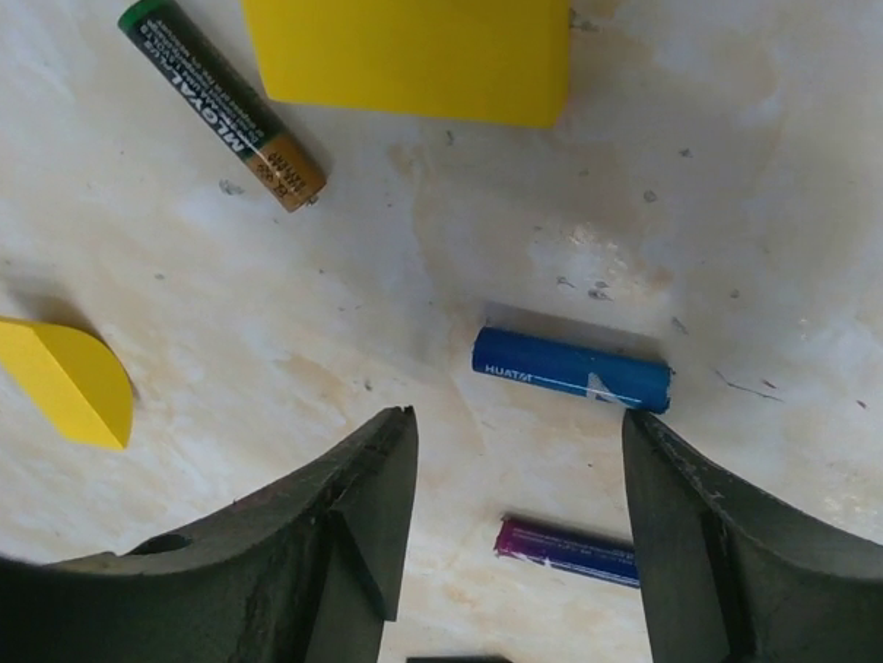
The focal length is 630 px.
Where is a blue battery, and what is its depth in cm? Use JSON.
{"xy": [571, 373], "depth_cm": 13.7}
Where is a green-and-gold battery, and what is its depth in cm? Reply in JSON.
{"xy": [221, 100], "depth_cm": 11.4}
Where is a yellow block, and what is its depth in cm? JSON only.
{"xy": [402, 43], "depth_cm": 9.3}
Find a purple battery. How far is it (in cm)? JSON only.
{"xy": [565, 551], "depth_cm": 18.3}
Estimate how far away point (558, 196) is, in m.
0.117
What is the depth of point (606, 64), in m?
0.099
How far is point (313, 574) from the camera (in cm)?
7.8
